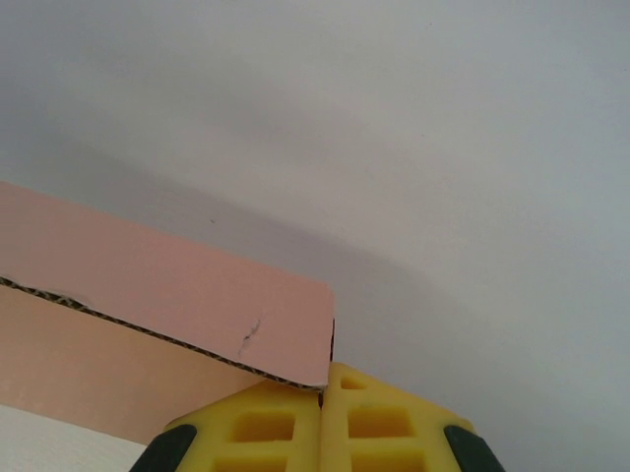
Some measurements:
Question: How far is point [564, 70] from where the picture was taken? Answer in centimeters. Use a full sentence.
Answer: Measured from the camera, point [564, 70] is 30 centimeters away.

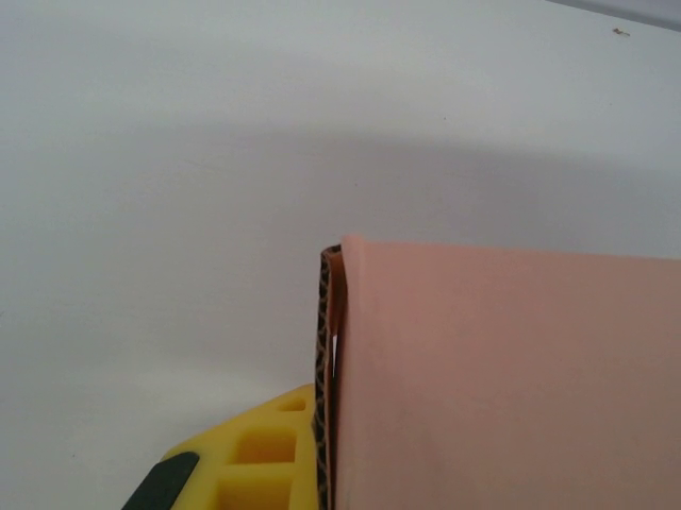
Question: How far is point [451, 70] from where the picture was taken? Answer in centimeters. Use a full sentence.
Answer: Measured from the camera, point [451, 70] is 32 centimeters away.

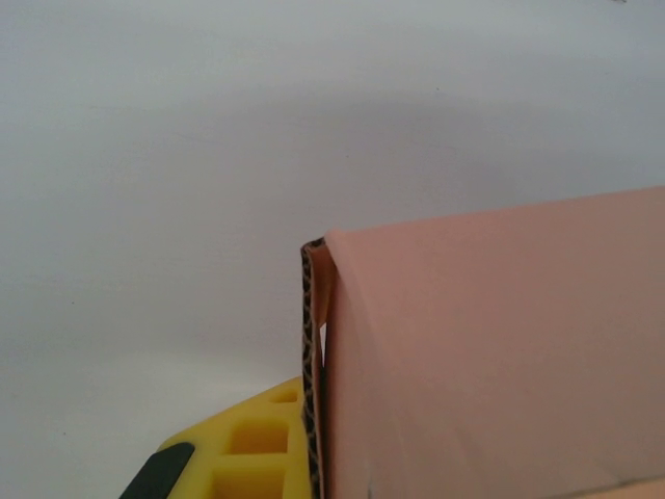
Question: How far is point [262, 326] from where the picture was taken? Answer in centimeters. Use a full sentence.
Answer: Measured from the camera, point [262, 326] is 20 centimeters away.

